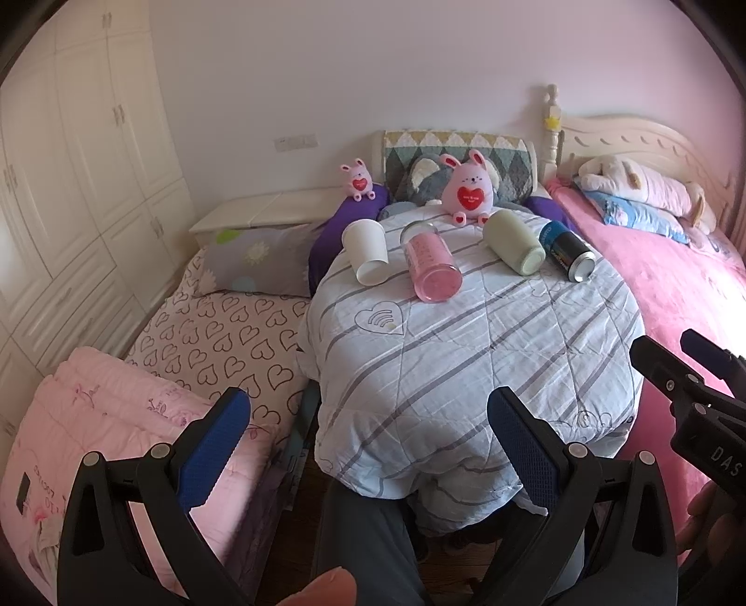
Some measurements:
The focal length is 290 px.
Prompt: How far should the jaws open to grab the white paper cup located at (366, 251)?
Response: Somewhere near 66 mm.

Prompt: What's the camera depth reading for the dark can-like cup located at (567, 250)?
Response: It's roughly 389 mm from the lens.

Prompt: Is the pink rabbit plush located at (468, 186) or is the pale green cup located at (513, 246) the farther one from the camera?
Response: The pink rabbit plush is the more distant one.

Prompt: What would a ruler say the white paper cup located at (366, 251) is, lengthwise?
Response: around 110 mm

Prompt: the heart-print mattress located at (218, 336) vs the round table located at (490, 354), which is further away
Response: Probably the heart-print mattress.

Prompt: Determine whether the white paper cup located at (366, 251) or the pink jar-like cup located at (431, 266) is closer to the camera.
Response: The pink jar-like cup, by the look of it.

